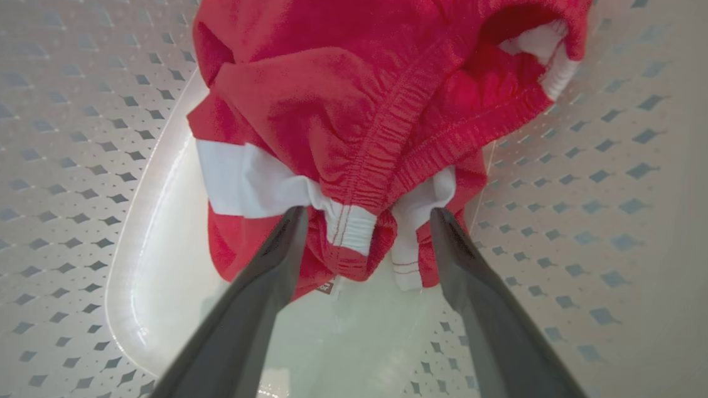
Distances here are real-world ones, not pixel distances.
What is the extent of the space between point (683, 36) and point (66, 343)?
270 mm

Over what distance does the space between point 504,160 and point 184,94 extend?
18.1cm

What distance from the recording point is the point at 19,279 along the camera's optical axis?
118mm

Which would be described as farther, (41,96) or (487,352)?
(41,96)

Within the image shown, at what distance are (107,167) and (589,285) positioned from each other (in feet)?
0.698

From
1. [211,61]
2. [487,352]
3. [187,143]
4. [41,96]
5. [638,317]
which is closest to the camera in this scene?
[487,352]

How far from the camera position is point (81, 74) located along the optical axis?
0.121 metres

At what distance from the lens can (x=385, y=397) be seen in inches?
6.94

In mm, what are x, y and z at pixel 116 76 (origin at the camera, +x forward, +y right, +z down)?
(136, -107, -55)

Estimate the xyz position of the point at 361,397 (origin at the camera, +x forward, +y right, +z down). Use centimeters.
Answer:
(18.0, 0.4, 11.8)

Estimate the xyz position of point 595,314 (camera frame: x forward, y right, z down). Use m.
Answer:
(0.100, 0.082, 0.039)

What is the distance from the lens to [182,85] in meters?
0.169

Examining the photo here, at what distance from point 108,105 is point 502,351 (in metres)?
0.178

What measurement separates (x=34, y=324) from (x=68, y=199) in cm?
5.4

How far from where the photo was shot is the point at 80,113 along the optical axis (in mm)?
127

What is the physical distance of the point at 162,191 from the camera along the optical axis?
0.175 meters

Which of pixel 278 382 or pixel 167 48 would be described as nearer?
pixel 167 48

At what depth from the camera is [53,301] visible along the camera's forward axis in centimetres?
13.2

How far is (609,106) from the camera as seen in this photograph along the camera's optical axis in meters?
0.115

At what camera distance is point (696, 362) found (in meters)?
0.070

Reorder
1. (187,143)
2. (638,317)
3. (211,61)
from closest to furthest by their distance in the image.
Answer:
(638,317) → (211,61) → (187,143)

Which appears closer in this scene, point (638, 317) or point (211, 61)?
point (638, 317)

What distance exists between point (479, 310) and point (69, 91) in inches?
6.57
